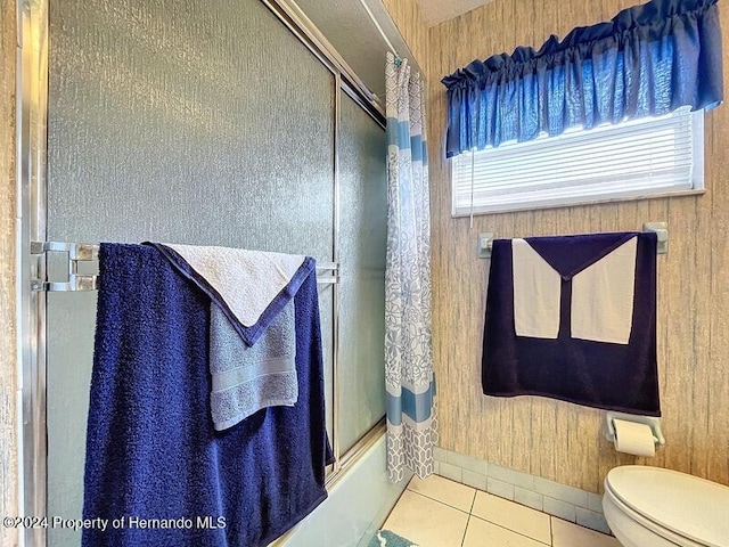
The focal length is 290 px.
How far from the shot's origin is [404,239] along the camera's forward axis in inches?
52.7

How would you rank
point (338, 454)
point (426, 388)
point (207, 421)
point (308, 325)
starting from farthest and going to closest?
point (426, 388) > point (338, 454) > point (308, 325) > point (207, 421)

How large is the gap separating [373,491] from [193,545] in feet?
2.95

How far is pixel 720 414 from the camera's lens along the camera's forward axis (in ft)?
3.66

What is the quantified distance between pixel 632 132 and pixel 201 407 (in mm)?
1846

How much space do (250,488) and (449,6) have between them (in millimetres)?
2180

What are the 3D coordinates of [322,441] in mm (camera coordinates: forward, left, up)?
(846, 120, -484)

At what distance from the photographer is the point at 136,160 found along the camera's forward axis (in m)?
0.59

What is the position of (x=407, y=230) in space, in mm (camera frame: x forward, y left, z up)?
(1340, -195, 195)

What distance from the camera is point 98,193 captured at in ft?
1.78

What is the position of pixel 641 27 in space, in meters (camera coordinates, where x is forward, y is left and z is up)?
(1.16, -1.09, 0.97)

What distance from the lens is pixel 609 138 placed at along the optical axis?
1.30 meters

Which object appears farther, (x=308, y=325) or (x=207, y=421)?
(x=308, y=325)

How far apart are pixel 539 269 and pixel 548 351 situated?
1.22 feet

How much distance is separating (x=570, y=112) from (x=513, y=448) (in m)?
1.60

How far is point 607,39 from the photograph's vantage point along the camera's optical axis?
47.8 inches

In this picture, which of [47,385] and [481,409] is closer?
[47,385]

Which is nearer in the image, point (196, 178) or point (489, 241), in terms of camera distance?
point (196, 178)

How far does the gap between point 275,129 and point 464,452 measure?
5.77 feet

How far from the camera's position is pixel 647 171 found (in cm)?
123

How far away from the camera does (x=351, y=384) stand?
127 cm

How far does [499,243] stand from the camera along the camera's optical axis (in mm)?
1421

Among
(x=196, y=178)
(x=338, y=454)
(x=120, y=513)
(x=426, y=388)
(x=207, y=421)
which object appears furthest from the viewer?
(x=426, y=388)
